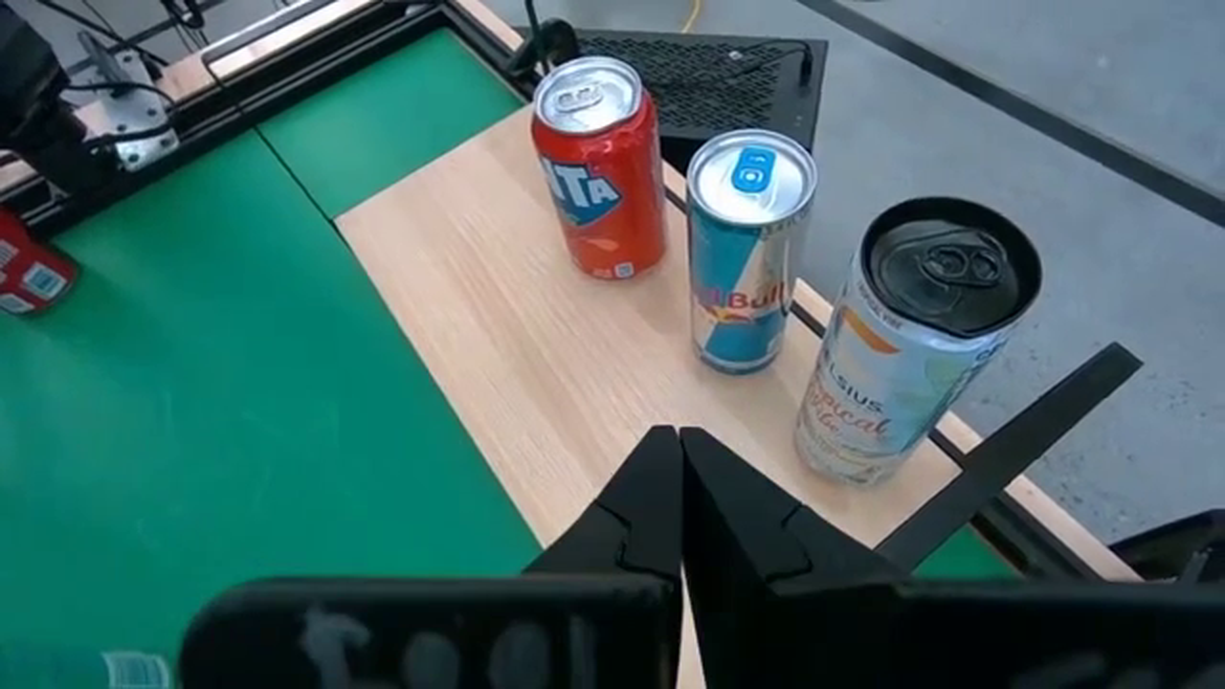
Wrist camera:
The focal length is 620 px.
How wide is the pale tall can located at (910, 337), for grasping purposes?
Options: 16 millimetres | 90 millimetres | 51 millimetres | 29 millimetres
51 millimetres
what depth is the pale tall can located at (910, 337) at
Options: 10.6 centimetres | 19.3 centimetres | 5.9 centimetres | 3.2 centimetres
19.3 centimetres
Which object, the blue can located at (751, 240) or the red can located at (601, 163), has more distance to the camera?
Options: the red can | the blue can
the red can
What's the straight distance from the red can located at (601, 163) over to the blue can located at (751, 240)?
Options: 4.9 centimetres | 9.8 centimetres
9.8 centimetres
